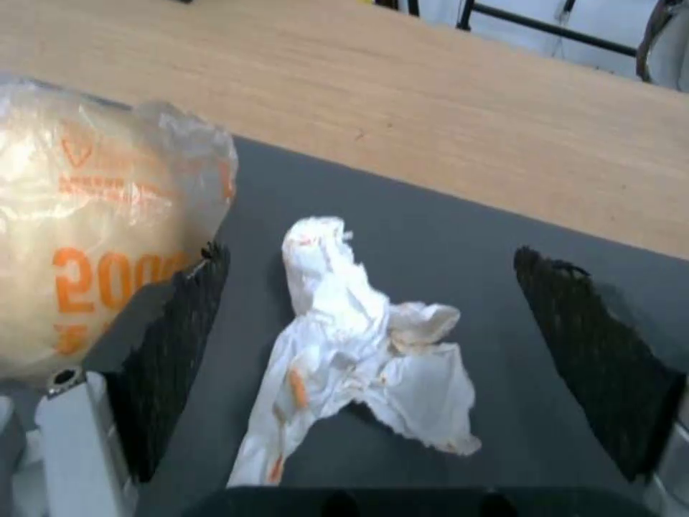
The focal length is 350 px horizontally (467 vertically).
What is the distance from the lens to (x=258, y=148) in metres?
0.197

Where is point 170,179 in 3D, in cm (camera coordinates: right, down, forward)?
(-5.9, -2.0, 11.6)

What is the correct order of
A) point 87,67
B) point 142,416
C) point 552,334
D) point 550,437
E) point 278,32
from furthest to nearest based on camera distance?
point 278,32 > point 87,67 > point 550,437 > point 552,334 > point 142,416

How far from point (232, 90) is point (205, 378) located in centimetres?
16.5

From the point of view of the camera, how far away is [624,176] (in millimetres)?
273

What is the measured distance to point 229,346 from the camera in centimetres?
12.9

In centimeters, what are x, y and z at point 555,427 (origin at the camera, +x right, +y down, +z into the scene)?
(8.5, 5.2, 14.2)

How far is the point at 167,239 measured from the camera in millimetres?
122

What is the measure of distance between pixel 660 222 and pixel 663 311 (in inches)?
3.15

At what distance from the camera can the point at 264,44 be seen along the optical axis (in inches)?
10.94

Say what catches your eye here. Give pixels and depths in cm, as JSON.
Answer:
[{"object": "crumpled tissue", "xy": [359, 344], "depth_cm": 11.8}, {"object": "beige ball", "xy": [86, 244], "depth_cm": 10.4}]

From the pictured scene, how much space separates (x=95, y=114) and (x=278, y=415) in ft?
0.295

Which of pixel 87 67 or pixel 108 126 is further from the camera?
pixel 87 67

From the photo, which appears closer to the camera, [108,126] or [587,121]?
[108,126]

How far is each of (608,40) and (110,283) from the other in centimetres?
280.9

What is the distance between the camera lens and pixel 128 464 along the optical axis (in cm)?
7.3

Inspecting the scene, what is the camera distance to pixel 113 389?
0.071 metres

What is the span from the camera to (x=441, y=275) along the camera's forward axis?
0.568 feet
